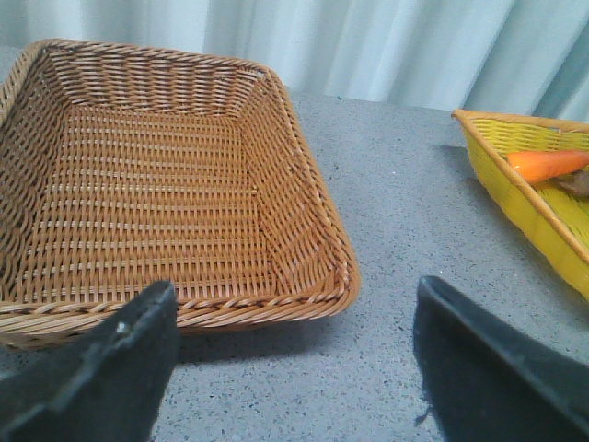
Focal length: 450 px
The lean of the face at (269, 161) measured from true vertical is 29°.
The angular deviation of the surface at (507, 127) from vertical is 31°.
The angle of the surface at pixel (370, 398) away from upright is 90°.
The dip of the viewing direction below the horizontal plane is 39°.
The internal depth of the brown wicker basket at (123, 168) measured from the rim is 2 inches.
